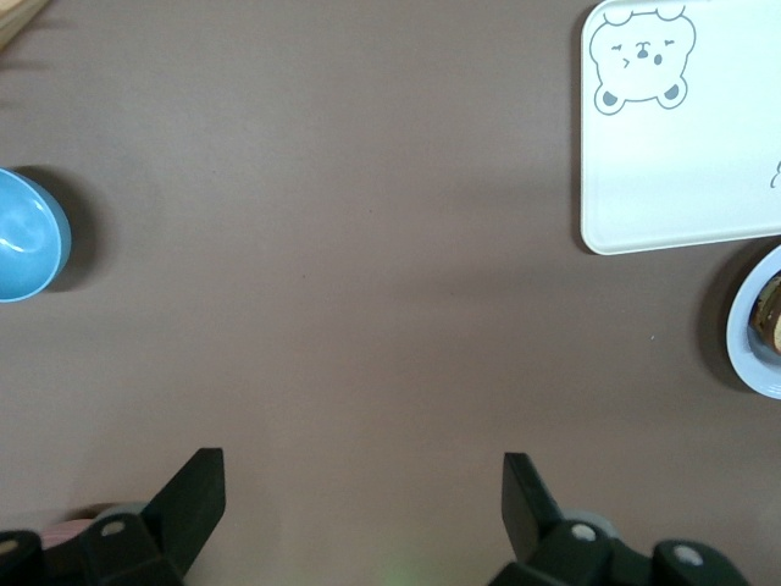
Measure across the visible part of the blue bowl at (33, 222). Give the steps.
True size ≈ 11.3 cm
Edges: (35, 182), (35, 293)
Size in pixels = 293 − 182 = 111 px
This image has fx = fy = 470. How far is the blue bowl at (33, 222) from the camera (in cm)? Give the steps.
Depth = focal length × true size / size in pixels = 470 × 11.3 / 111 = 47.8 cm
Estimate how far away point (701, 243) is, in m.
0.562
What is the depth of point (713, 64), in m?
0.509
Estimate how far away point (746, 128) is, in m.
0.530
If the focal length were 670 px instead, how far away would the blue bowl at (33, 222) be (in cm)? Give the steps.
Depth = focal length × true size / size in pixels = 670 × 11.3 / 111 = 68.2 cm
